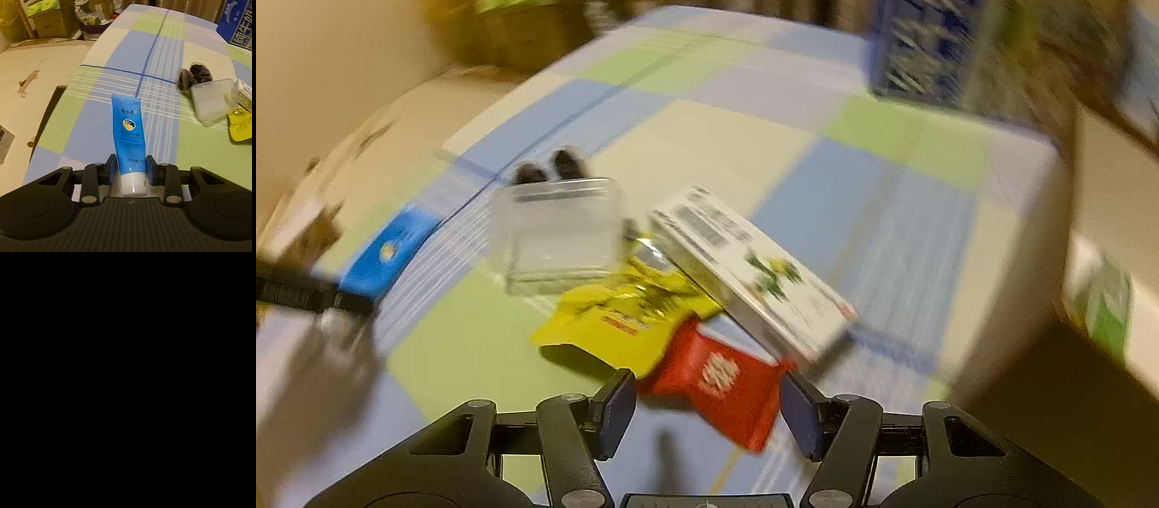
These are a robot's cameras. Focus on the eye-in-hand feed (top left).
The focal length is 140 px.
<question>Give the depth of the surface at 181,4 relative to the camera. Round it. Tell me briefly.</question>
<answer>93 cm or so.</answer>
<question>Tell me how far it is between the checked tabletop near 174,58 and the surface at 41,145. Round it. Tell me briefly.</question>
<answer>Roughly 30 cm.</answer>
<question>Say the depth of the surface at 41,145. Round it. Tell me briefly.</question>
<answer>Approximately 19 cm.</answer>
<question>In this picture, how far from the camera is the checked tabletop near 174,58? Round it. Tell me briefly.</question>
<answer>Close to 27 cm.</answer>
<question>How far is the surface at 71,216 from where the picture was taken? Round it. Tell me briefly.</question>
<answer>About 5 cm from the camera.</answer>
